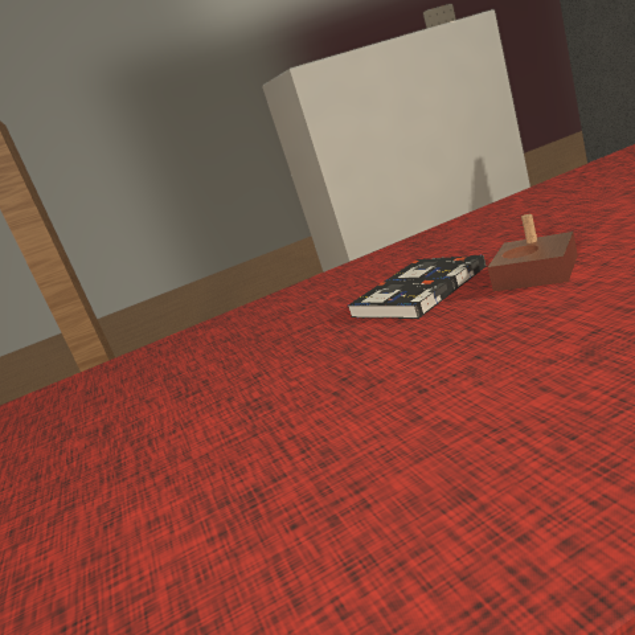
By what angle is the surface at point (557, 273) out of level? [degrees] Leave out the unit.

90

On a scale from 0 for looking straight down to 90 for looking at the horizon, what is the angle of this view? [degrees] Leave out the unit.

73

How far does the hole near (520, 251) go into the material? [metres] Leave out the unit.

0.006

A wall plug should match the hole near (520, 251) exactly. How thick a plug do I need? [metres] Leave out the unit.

0.045

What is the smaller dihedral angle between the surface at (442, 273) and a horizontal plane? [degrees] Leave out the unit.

0

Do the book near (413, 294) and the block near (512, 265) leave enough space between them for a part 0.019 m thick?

Yes

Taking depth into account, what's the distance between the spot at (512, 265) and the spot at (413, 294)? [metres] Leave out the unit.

0.130

